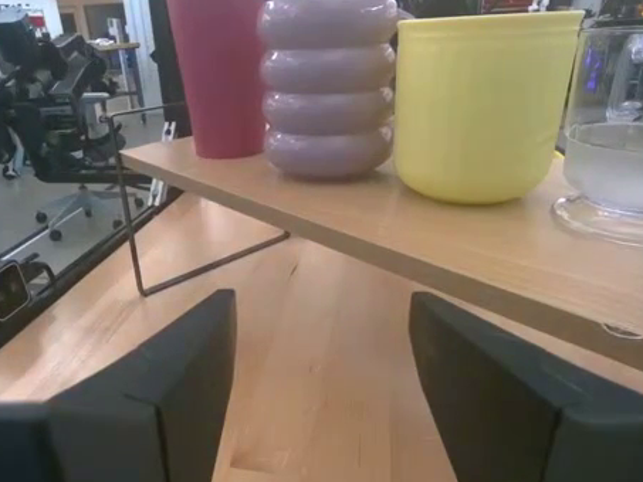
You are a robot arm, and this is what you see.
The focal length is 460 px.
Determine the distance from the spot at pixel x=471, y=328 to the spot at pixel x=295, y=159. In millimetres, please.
Roughly 208 millimetres.
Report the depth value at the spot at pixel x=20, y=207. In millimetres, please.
Roughly 3163 millimetres.
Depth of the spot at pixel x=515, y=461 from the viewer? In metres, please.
Roughly 0.069 metres.
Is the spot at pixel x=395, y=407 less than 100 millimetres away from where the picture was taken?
No.
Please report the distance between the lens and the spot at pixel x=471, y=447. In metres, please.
Roughly 0.081 metres.
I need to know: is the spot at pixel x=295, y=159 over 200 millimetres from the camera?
Yes.
